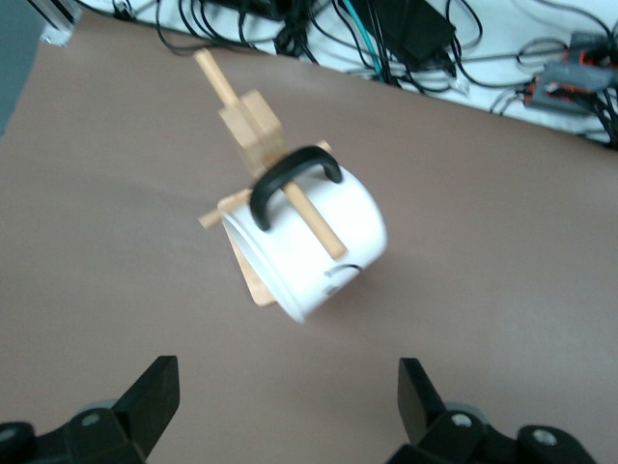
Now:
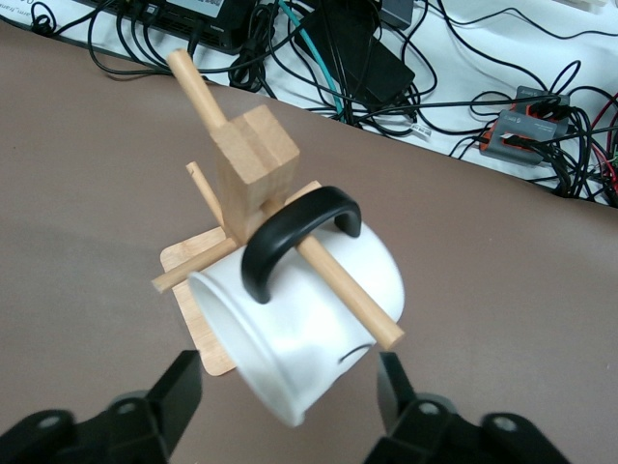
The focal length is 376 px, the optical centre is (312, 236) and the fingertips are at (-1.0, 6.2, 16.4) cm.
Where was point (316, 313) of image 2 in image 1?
[303, 239]
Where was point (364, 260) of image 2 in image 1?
[345, 201]
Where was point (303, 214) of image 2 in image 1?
[285, 166]
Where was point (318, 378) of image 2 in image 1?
[311, 287]
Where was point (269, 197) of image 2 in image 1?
[267, 156]
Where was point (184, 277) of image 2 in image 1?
[220, 218]
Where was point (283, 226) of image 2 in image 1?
[272, 175]
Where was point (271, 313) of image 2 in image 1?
[272, 239]
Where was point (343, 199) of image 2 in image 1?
[319, 154]
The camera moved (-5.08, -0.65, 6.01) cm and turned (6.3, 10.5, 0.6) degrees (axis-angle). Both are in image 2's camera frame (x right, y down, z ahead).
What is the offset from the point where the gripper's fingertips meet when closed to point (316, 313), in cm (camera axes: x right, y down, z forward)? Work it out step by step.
Same point in image 1: (303, 239)
Lens distortion: small
Corrected for the turn = (303, 239) rotated by (-6.3, -10.5, -0.6) degrees = (233, 282)
Parallax in x = 233 - 316 = -83 px
Pixels from centre = 233 - 312 = -79 px
Depth = (focal length * move right - pixels from centre * move ahead) / parallax = (376 * (-5.08) - (-79) * 6.01) / (-83) = (-1910.08 - (-474.79)) / (-83) = -1435.29 / (-83) = 17.3 cm
Right of the camera = (x - centre x) * depth / focal length = (316 - 312) * 17.3 / 376 = 0.2 cm
Down from the camera = (y - centre y) * depth / focal length = (313 - 236) * 17.3 / 376 = 3.5 cm
From the fingertips = (right, down, depth) - fingertips = (0.2, 3.5, 17.3) - (-1.0, 6.2, 16.4) = (1.2, -2.7, 0.9) cm
Would the fingertips close on that exact spot? no
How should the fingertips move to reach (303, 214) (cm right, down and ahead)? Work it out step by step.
Same point in image 1: (285, 166)
Lens distortion: small
Corrected for the turn = (285, 166) rotated by (-6.3, -10.5, -0.6) degrees = (214, 207)
Parallax in x = 214 - 303 = -89 px
Pixels from centre = 214 - 312 = -98 px
Depth = (focal length * move right - pixels from centre * move ahead) / parallax = (376 * (-5.08) - (-98) * 6.01) / (-89) = (-1910.08 - (-588.98)) / (-89) = -1321.1 / (-89) = 14.8 cm
Right of the camera = (x - centre x) * depth / focal length = (303 - 312) * 14.8 / 376 = -0.4 cm
Down from the camera = (y - centre y) * depth / focal length = (214 - 236) * 14.8 / 376 = -0.9 cm
From the fingertips = (right, down, depth) - fingertips = (-0.4, -0.9, 14.8) - (-1.0, 6.2, 16.4) = (0.6, -7.1, -1.6) cm
Would the fingertips close on that exact spot? no
